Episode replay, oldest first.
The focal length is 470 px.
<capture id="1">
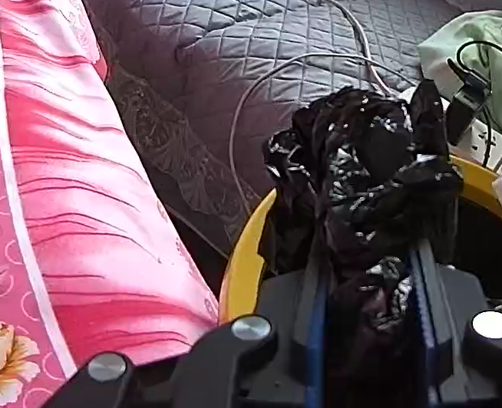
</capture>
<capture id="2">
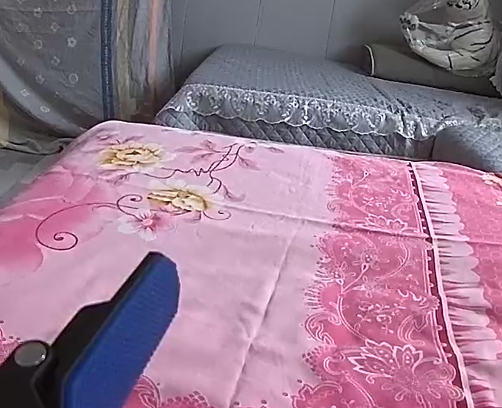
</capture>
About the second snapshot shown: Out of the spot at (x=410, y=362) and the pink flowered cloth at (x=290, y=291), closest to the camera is the spot at (x=410, y=362).
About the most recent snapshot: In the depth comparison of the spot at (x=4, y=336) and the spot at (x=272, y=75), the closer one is the spot at (x=4, y=336).
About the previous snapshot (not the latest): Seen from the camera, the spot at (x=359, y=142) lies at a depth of 12.9 centimetres.
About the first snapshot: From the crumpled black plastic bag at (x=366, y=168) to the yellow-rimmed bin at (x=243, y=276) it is 14.6 centimetres.
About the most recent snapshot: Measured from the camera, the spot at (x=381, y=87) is 200.0 centimetres away.
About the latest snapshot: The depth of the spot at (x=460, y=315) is 42.4 centimetres.
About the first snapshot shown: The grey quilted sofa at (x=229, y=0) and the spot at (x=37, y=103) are 43.1 centimetres apart.
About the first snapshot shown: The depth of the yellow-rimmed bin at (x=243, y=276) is 25.7 centimetres.
